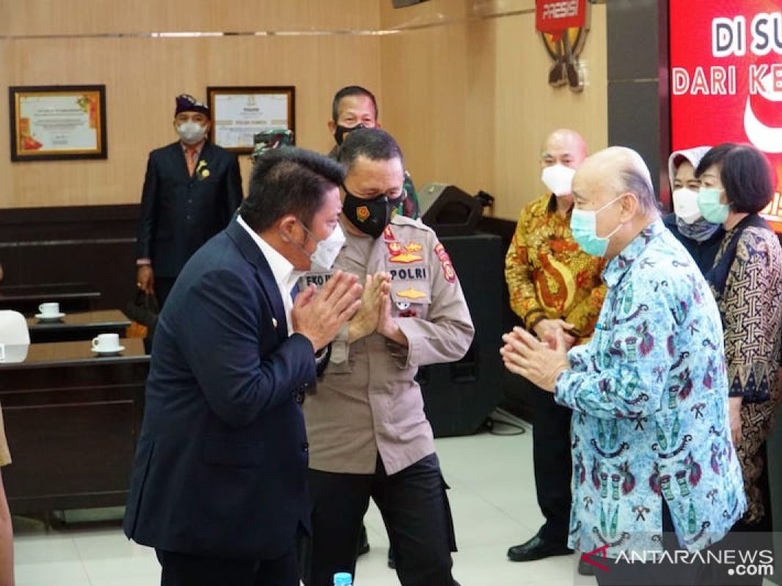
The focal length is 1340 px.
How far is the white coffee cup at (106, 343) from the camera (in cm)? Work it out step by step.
Endpoints: (91, 348), (122, 347)
Physical size: about 13.0 cm
Apparent size = sqrt((122 - 91)^2 + (348 - 347)^2) = 31 px
Distance from the camera = focal length * physical size / apparent size = 1340 * 13.0 / 31 = 561.9 cm
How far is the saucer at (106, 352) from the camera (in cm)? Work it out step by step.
Endpoints: (92, 351), (125, 347)
Physical size: about 14.4 cm
Apparent size = sqrt((125 - 92)^2 + (351 - 347)^2) = 33 px
Distance from the camera = focal length * physical size / apparent size = 1340 * 14.4 / 33 = 584.7 cm
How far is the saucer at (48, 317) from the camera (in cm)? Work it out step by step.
Endpoints: (34, 316), (66, 315)
Physical size: about 15.4 cm
Apparent size = sqrt((66 - 34)^2 + (316 - 315)^2) = 32 px
Distance from the camera = focal length * physical size / apparent size = 1340 * 15.4 / 32 = 644.9 cm
